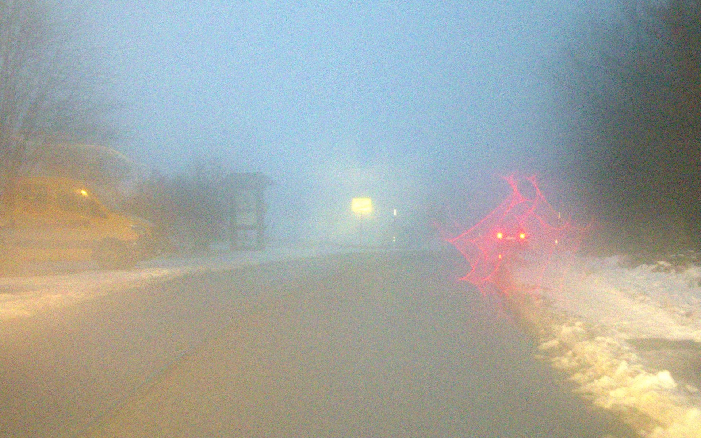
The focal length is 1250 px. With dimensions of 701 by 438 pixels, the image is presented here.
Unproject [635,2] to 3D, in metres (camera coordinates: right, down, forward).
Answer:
(3.49, -2.56, 15.19)

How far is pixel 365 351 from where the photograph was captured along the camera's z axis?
42.2 feet

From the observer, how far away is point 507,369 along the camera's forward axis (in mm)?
11568

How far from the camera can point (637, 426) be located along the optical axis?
28.8 ft

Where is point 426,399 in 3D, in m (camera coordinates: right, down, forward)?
(0.62, 1.45, 9.86)

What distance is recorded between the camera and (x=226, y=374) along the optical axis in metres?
11.2

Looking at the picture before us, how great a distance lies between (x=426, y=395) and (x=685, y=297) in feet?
28.2

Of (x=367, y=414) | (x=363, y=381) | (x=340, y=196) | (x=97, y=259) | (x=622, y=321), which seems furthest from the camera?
(x=340, y=196)

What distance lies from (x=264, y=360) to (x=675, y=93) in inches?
211

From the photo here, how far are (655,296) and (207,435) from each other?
10655 millimetres

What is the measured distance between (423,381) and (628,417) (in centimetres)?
231

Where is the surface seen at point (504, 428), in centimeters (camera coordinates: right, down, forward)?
(107, 145, 854)

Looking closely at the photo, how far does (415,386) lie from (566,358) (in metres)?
2.75

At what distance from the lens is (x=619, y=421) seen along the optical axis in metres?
9.12

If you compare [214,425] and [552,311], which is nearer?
[214,425]

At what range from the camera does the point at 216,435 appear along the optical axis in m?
8.14

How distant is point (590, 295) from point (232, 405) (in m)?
11.8

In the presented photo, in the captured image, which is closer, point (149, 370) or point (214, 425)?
point (214, 425)

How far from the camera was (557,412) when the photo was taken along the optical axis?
30.8 feet

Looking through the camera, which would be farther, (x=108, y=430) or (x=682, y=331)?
(x=682, y=331)

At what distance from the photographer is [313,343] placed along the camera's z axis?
45.2 feet

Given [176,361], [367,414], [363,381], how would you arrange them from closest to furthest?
[367,414], [363,381], [176,361]

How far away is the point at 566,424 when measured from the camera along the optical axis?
8712mm
